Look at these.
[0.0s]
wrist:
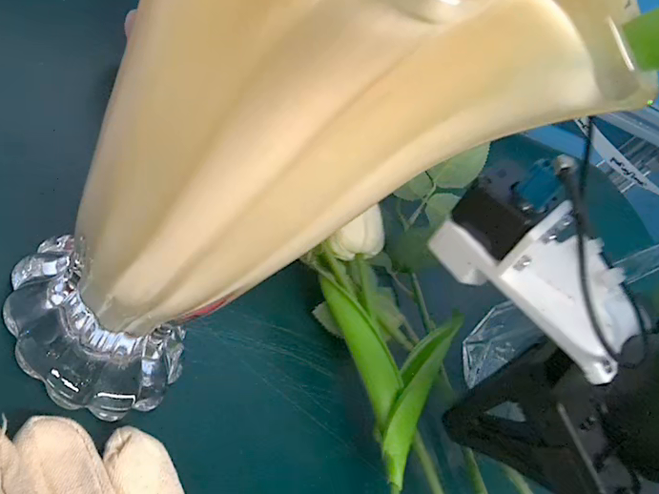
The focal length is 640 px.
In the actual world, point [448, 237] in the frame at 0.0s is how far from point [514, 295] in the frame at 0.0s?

A straight line from point [448, 237] in the frame at 0.0s to point [514, 295] in the frame at 0.0s would be 1.3 in long.

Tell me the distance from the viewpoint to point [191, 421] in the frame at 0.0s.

The z-distance from the camera to point [191, 421] in the frame at 0.0s is 11.5 in.

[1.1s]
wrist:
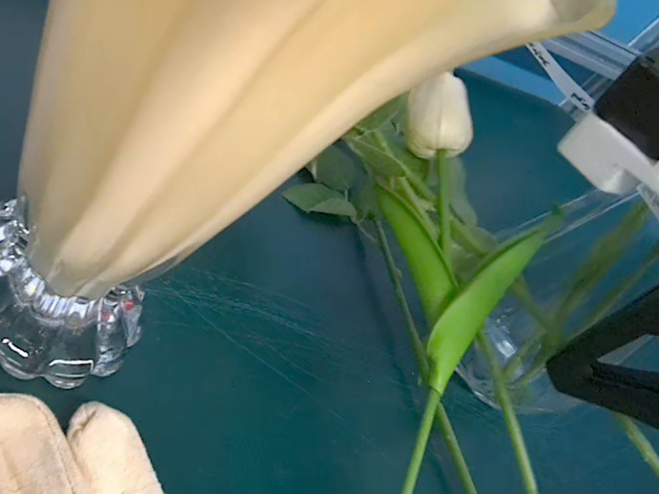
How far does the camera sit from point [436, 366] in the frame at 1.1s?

The camera sees point [436, 366] in the frame at 1.1s at a depth of 13.4 in.

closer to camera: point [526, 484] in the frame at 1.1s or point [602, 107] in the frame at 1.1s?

Between point [602, 107] in the frame at 1.1s and point [526, 484] in the frame at 1.1s, the nearer to the camera turns out to be point [602, 107] in the frame at 1.1s.

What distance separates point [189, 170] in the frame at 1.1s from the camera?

From the lens, point [189, 170] in the frame at 1.1s is about 6.9 in away.

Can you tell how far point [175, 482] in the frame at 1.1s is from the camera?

The distance from the camera to point [175, 482] in the frame at 1.1s is 10.5 in.

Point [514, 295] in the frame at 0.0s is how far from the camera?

The camera is separated from point [514, 295] in the frame at 0.0s by 11.3 in.

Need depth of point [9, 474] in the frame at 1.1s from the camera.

The range from the camera to point [9, 474] in the frame at 1.1s is 8.3 in.

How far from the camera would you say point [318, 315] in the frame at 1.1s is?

In camera coordinates, point [318, 315] in the frame at 1.1s has a depth of 14.7 in.

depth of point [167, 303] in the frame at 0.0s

In camera coordinates, point [167, 303] in the frame at 0.0s has a depth of 9.1 in.

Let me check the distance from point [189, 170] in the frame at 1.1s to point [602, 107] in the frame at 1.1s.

The actual distance between point [189, 170] in the frame at 1.1s and point [602, 107] in the frame at 1.1s is close to 6.4 in.

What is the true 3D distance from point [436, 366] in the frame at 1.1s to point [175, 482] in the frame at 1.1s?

Going straight from point [436, 366] in the frame at 1.1s to point [175, 482] in the frame at 1.1s covers 5.5 in.

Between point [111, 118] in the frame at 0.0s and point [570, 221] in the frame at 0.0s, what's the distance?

Point [111, 118] in the frame at 0.0s and point [570, 221] in the frame at 0.0s are 7.6 in apart.

